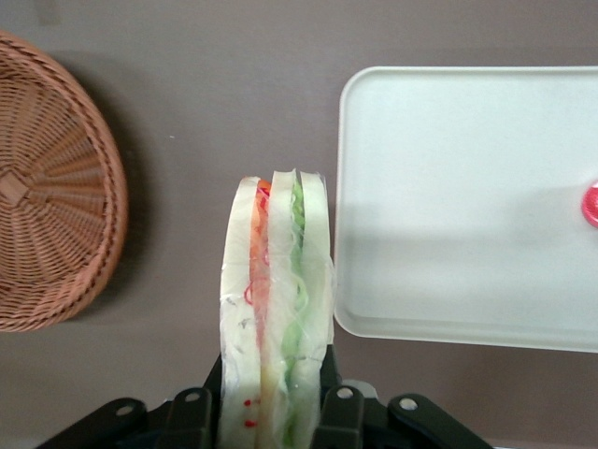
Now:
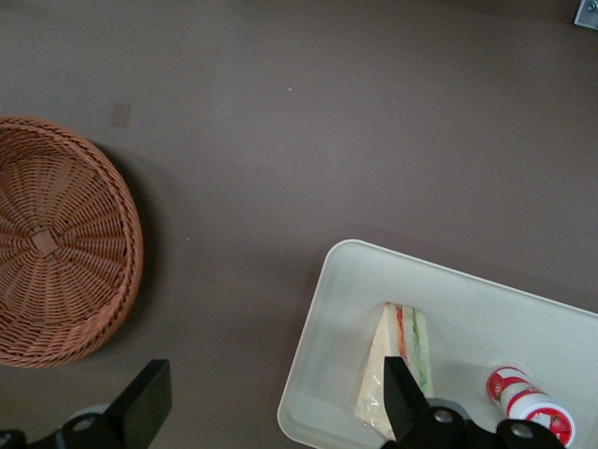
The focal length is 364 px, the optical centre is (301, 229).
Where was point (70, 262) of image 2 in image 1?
[48, 203]
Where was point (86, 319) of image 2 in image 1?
[87, 264]
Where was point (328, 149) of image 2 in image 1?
out of view
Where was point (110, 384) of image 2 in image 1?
[139, 332]
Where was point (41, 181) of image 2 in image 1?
out of view
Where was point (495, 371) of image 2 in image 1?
[591, 186]
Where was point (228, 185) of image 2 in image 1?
[199, 54]
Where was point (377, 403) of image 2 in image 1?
[449, 265]
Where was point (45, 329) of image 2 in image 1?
[49, 288]
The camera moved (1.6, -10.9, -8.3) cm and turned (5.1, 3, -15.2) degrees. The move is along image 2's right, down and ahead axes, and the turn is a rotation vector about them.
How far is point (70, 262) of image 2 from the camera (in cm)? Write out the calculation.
Same point in image 1: (48, 203)
Lens distortion: small
Corrected for the turn = (48, 203) rotated by (-5.1, -3, 15.2) degrees = (34, 165)
Parallax in y = 165 - 262 = -97 px
Pixels from centre = 165 - 229 = -64 px
Depth = (focal length * move down - pixels from centre * move ahead) / parallax = (364 * (-10.9) - (-64) * (-8.3)) / (-97) = (-3967.6 - 531.2) / (-97) = -4498.8 / (-97) = 46.4 cm
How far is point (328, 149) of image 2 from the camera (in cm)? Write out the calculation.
Same point in image 1: out of view, so can't triangulate
Depth ≈ 43.3 cm
